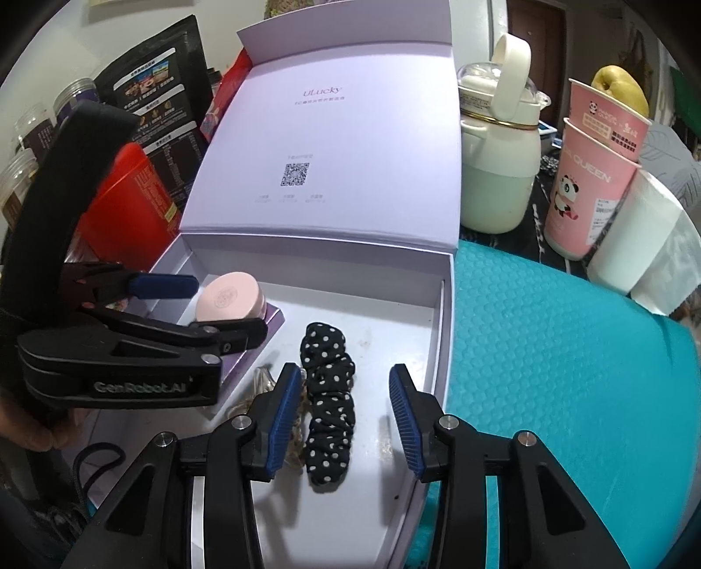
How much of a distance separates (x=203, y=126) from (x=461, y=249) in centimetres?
25.1

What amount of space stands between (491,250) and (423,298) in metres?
0.086

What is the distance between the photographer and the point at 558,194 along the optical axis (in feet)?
0.601

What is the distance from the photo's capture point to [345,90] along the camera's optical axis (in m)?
0.172

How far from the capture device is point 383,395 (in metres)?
0.155

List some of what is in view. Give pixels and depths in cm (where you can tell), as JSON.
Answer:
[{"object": "black polka-dot scrunchie", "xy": [328, 402], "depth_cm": 13.4}, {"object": "open lavender gift box", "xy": [443, 333]}]

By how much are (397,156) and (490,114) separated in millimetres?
89

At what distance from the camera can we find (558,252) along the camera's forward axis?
0.701 ft

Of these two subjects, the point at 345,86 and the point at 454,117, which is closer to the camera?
the point at 454,117

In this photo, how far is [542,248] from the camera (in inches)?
8.73

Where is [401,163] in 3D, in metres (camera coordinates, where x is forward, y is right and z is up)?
(0.153, 0.036, 0.086)

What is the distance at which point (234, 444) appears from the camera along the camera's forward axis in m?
0.065

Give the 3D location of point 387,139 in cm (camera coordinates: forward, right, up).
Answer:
(15.7, 2.8, 10.7)

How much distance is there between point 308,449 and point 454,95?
0.825 feet

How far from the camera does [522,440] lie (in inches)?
2.46

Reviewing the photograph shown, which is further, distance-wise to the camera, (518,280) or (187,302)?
(187,302)

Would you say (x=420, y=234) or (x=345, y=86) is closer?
(x=420, y=234)

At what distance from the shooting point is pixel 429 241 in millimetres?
145
